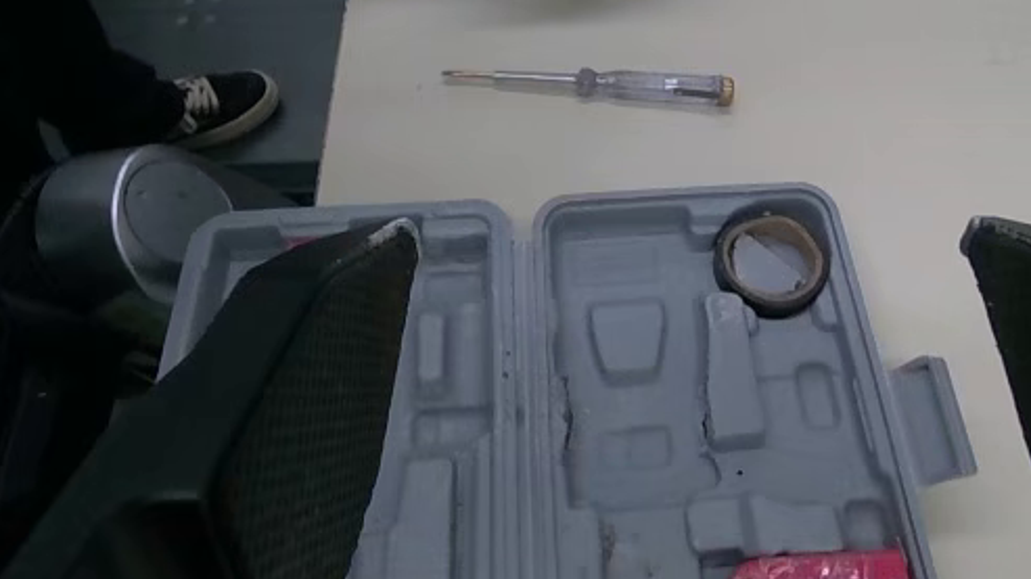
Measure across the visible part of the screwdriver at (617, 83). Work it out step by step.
Actual size ~ 13.2 cm
Edges: (444, 73), (732, 91)
Size in pixels = sqrt((732 - 444)**2 + (91 - 73)**2) = 289 px
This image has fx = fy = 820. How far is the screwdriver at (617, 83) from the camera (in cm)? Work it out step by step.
Distance = focal length * actual size / size in pixels = 820 * 13.2 / 289 = 37.5 cm
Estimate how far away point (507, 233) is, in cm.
30.7
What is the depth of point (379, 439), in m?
0.091
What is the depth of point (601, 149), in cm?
35.8
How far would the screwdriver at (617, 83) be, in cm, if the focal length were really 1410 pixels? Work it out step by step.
Distance = focal length * actual size / size in pixels = 1410 * 13.2 / 289 = 64.4 cm
